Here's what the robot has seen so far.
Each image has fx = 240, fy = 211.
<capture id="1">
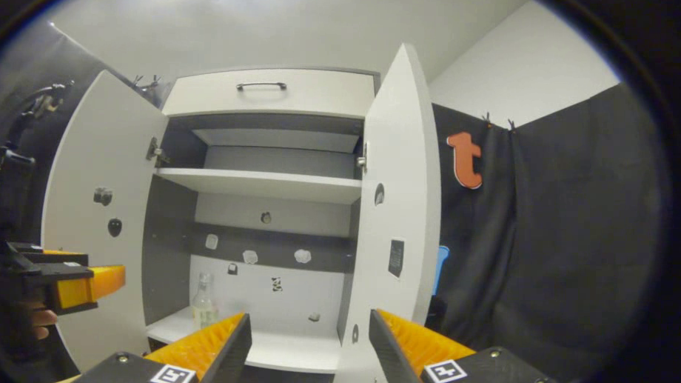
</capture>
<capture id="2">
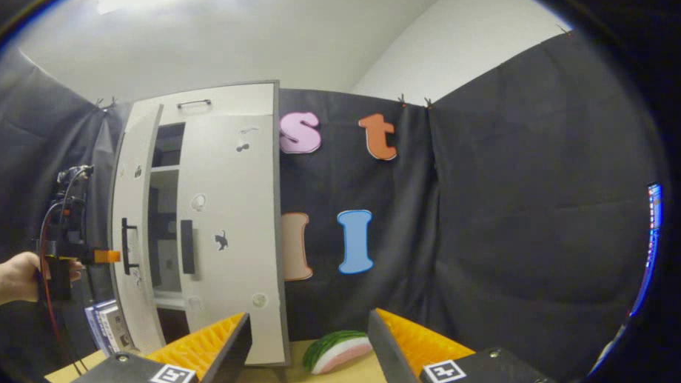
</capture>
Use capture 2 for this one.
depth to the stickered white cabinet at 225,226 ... 54.9 centimeters
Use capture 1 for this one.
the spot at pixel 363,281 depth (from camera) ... 35.5 centimeters
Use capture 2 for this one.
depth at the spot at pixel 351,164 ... 112.0 centimeters
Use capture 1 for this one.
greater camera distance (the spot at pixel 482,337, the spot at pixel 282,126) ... The spot at pixel 482,337
